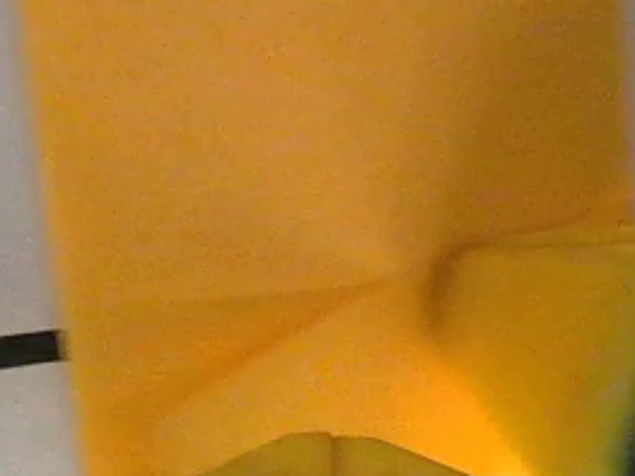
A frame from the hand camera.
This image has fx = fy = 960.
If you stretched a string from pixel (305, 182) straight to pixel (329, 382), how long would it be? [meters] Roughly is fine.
0.03 m
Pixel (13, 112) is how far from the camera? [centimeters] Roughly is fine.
11 cm
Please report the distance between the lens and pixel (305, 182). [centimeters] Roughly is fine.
13 cm
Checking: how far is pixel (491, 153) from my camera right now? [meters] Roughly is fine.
0.15 m
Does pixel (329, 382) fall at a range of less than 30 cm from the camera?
Yes
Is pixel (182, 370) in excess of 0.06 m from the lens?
Yes
